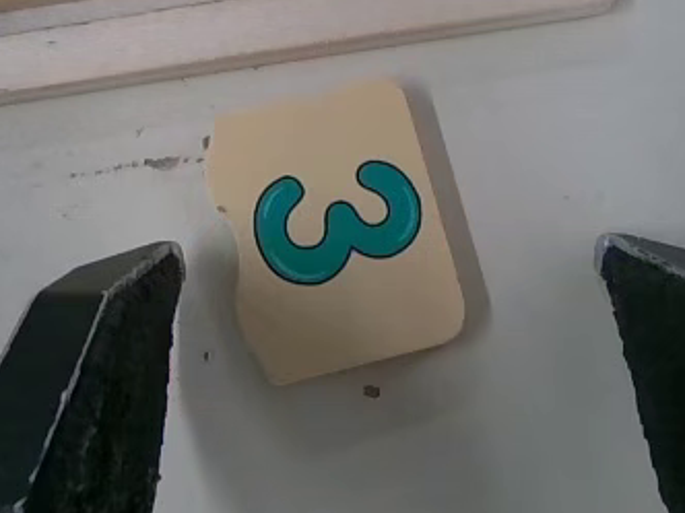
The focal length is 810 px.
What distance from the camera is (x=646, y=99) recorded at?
10.9 cm

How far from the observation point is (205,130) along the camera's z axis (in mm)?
111

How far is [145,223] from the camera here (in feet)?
0.357

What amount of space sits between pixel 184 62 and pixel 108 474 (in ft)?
0.193

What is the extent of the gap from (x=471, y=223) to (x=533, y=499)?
35 millimetres

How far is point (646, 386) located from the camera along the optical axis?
9.9 centimetres

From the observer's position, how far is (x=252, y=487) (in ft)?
0.335

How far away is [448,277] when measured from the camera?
0.345 ft

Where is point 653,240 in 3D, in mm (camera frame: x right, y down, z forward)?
(40, -2, 105)

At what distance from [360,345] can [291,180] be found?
0.023m

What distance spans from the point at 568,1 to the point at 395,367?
0.182 feet

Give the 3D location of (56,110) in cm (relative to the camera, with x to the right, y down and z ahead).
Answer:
(-4.0, -2.1, 11.2)

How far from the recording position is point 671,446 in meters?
0.092

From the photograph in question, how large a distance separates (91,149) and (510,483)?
0.230 ft

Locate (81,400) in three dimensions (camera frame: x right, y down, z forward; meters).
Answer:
(-0.022, 0.012, 0.068)

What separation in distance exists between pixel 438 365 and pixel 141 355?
0.037 m

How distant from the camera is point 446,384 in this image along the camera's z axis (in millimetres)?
103

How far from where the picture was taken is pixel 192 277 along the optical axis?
10.7 centimetres
